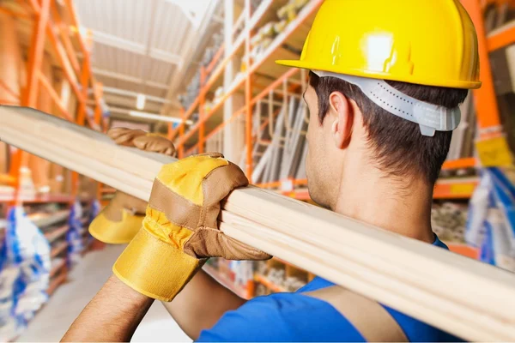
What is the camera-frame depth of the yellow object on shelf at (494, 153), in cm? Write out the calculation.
Opposite edges: (475, 151), (510, 151)
True size parallel to the image plane ≈ 16.3 cm
Size in pixels = 510 − 475 = 35 px
Focal length ≈ 270 px
Depth = focal length × true size ÷ size in pixels = 270 × 16.3 ÷ 35 = 125.7 cm
